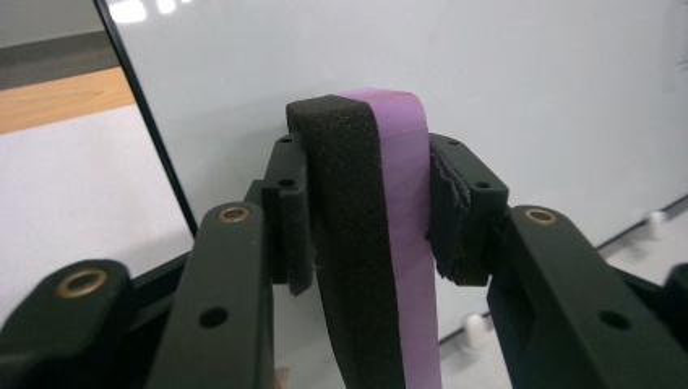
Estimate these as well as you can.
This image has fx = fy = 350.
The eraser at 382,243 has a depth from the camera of 0.103 meters.
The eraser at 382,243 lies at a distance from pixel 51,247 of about 0.252 meters.
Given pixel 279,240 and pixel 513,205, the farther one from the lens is pixel 513,205.
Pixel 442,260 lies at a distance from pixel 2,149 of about 0.357 meters.
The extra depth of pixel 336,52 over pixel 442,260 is 0.041 meters.
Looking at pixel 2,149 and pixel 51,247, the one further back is pixel 2,149.
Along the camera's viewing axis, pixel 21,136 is 0.290 meters out.
